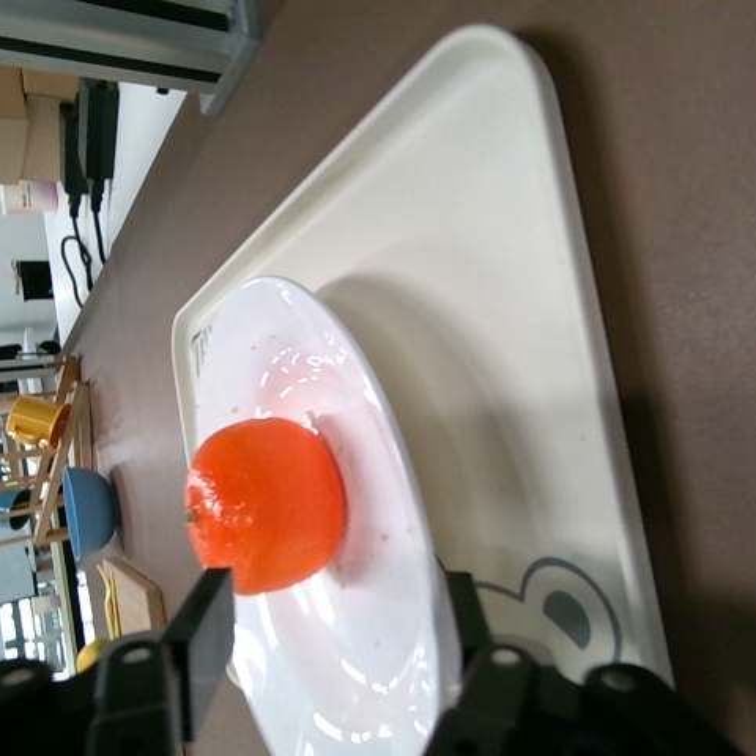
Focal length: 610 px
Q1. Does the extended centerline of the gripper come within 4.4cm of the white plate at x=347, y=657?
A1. no

